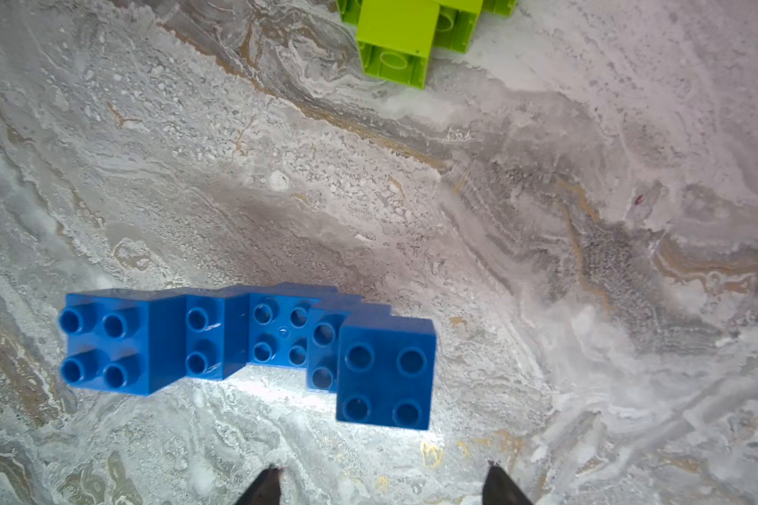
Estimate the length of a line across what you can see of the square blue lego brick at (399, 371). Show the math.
Real size: about 3.0 cm
Edges: (338, 366), (433, 375)
Size in pixels = sqrt((433 - 338)^2 + (375 - 366)^2) = 95 px
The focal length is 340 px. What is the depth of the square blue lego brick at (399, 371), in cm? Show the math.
Depth = focal length * real size / size in pixels = 340 * 3.0 / 95 = 10.7 cm
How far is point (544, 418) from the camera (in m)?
0.19
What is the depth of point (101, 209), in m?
0.19
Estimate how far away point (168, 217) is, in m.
0.19
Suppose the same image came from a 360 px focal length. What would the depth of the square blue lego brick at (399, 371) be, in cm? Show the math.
Depth = focal length * real size / size in pixels = 360 * 3.0 / 95 = 11.4 cm
